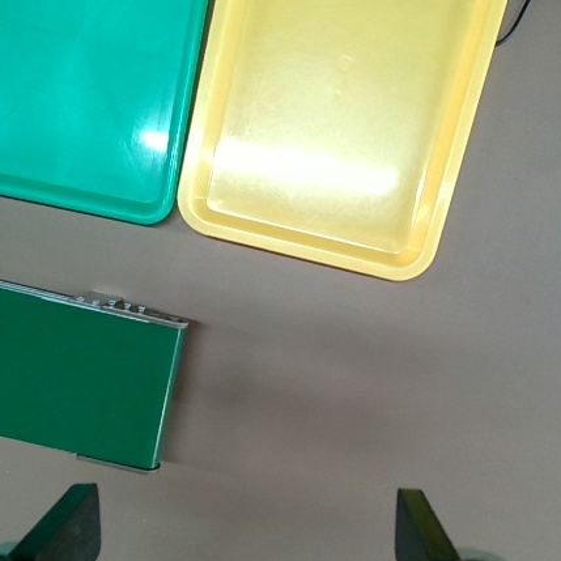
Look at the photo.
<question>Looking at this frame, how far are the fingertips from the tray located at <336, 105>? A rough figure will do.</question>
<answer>Approximately 45 cm.</answer>
